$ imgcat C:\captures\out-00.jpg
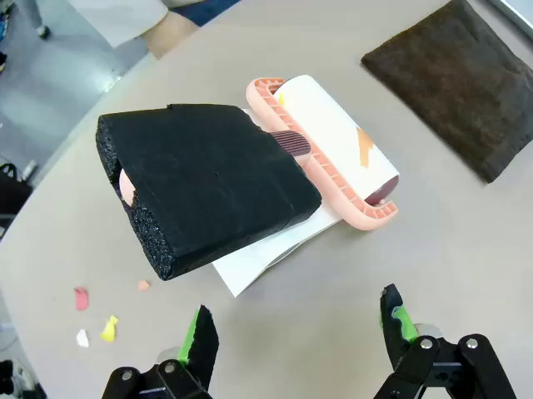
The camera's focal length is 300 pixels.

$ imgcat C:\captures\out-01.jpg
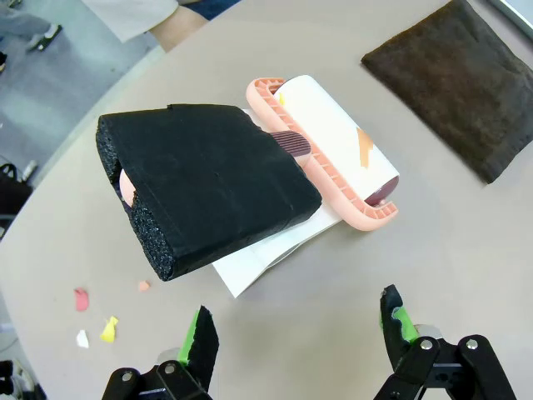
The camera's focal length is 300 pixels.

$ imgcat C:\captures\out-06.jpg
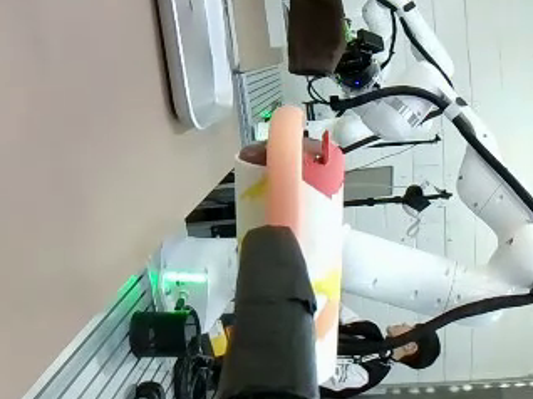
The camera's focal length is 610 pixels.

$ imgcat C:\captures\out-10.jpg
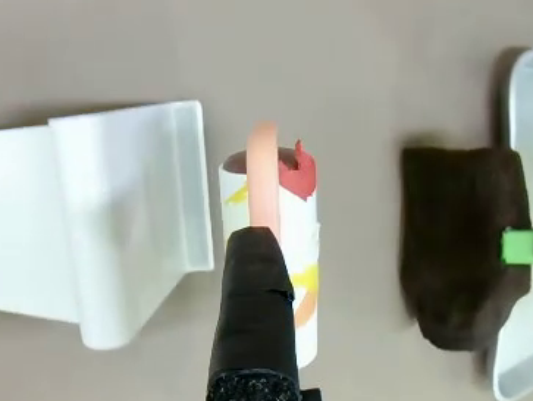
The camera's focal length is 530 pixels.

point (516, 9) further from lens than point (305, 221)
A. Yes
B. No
A

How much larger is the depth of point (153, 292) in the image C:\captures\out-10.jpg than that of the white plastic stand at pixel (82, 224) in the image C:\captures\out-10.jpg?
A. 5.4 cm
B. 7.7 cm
A

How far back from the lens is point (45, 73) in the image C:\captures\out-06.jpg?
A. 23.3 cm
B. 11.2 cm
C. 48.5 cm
C

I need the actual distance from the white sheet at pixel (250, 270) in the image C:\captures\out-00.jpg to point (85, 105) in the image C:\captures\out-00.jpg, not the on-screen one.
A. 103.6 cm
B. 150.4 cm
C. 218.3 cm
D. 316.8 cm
B

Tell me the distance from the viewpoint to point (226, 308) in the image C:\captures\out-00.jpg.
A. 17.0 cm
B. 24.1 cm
B

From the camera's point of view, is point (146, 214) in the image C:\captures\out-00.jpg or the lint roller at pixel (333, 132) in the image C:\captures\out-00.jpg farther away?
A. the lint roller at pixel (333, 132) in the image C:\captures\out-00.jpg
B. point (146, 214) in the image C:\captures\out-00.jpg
A

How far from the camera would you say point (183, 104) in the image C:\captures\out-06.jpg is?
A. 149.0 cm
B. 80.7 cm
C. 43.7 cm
B

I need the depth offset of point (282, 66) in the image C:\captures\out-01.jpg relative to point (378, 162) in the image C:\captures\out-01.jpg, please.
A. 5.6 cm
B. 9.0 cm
B

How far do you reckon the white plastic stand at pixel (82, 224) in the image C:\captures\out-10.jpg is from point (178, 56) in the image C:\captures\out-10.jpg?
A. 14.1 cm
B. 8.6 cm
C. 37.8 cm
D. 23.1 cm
A

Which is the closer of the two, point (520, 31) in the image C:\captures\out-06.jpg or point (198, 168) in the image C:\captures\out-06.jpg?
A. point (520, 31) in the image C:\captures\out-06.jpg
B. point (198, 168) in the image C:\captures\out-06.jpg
B

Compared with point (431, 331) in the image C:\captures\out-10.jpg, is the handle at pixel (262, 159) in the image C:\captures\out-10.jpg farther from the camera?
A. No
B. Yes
A

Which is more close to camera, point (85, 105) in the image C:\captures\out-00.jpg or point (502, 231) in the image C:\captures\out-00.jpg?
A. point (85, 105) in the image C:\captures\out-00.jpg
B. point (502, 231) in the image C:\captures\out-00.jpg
B

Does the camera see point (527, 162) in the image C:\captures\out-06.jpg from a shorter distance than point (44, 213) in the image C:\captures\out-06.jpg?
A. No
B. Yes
A

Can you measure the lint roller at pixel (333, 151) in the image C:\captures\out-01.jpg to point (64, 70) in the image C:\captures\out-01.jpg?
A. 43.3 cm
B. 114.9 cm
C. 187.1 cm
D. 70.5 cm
C

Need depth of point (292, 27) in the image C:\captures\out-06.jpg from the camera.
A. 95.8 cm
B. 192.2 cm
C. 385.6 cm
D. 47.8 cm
A

